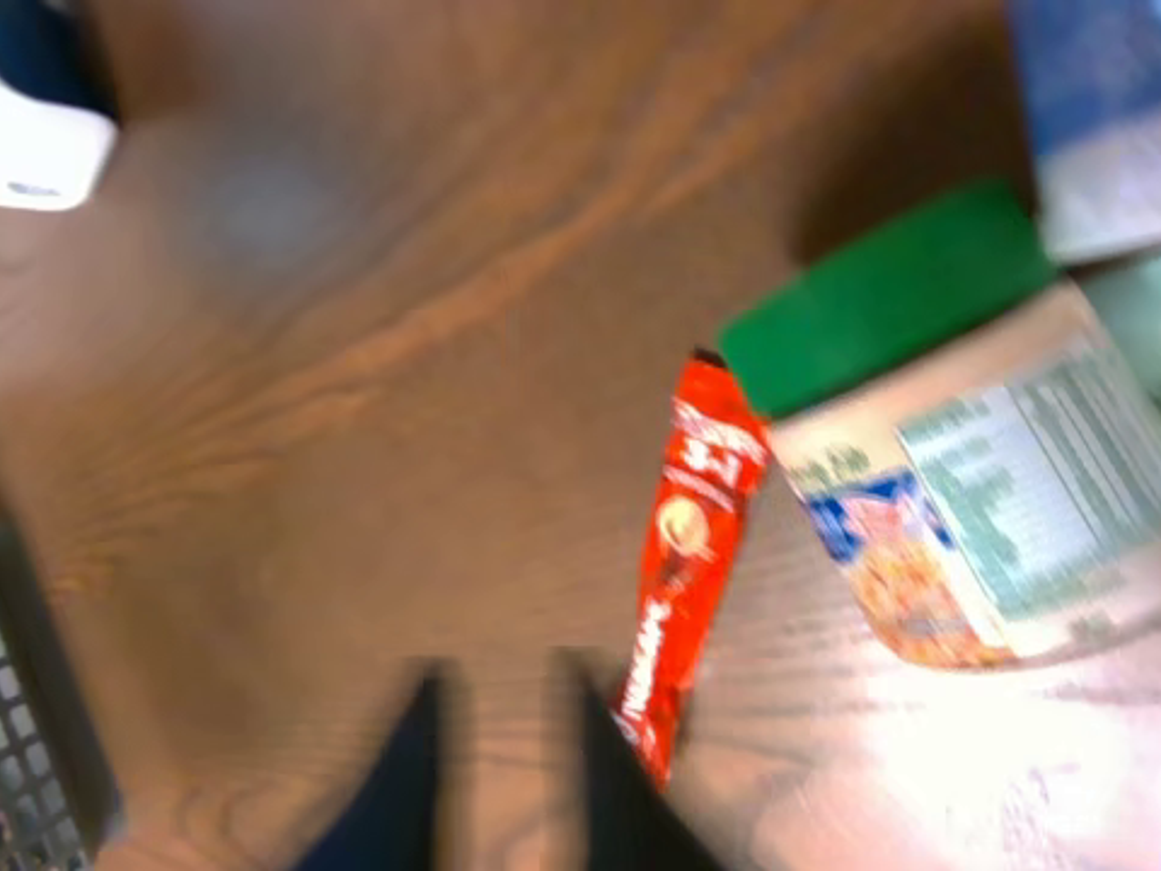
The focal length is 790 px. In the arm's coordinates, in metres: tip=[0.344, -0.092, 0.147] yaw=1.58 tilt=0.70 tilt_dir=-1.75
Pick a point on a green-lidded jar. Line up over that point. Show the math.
Green-lidded jar: pixel (992, 480)
Spot straight below the gripper: (789, 489)
Offset right in the picture ≈ 0.037 m
Offset up in the picture ≈ 0.013 m
Picture right, in the arm's axes = (cos(yaw), sin(yaw)) = (cos(1.58), sin(1.58)) = (-0.009, 1.000)
Picture up, in the arm's axes = (-sin(yaw), cos(yaw)) = (-1.000, -0.009)
Move = offset right · picture right + offset up · picture up = 0.037 · (-0.009, 1.000) + 0.013 · (-1.000, -0.009) = (-0.013, 0.037) m
Goal = tip + move = (0.344, -0.092) + (-0.013, 0.037) = (0.331, -0.055) m
Length of the move = √((-0.013)² + 0.037²) = 0.039 m
Lined up to begin with (within 0.02 m)? 0.039 ≥ 0.02, so no
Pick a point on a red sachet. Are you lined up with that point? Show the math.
Red sachet: pixel (719, 448)
Spot straight below the gripper: (789, 489)
Offset right in the picture ≈ -0.039 m
Offset up in the picture ≈ -0.014 m, ignoring height (the point only appears above the landing spot because of the viewpoint)
Picture right, in the arm's axes = (cos(yaw), sin(yaw)) = (cos(1.58), sin(1.58)) = (-0.009, 1.000)
Picture up, in the arm's axes = (-sin(yaw), cos(yaw)) = (-1.000, -0.009)
Move = offset right · picture right + offset up · picture up = -0.039 · (-0.009, 1.000) + (-0.014) · (-1.000, -0.009) = (0.014, -0.039) m
Goal = tip + move = (0.344, -0.092) + (0.014, -0.039) = (0.358, -0.131) m
Length of the move = √(0.014² + (-0.039)²) = 0.041 m
Lined up (within 0.02 m)? 0.041 ≥ 0.02, so no
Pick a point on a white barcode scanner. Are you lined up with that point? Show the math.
White barcode scanner: pixel (20, 110)
Spot straight below the gripper: (789, 489)
Offset right in the picture ≈ -0.390 m
Offset up in the picture ≈ 0.095 m
Picture right, in the arm's axes = (cos(yaw), sin(yaw)) = (cos(1.58), sin(1.58)) = (-0.009, 1.000)
Picture up, in the arm's axes = (-sin(yaw), cos(yaw)) = (-1.000, -0.009)
Move = offset right · picture right + offset up · picture up = -0.390 · (-0.009, 1.000) + 0.095 · (-1.000, -0.009) = (-0.091, -0.391) m
Goal = tip + move = (0.344, -0.092) + (-0.091, -0.391) = (0.253, -0.483) m
Length of the move = √((-0.091)² + (-0.391)²) = 0.401 m
Lined up (within 0.02 m)? 0.401 ≥ 0.02, so no
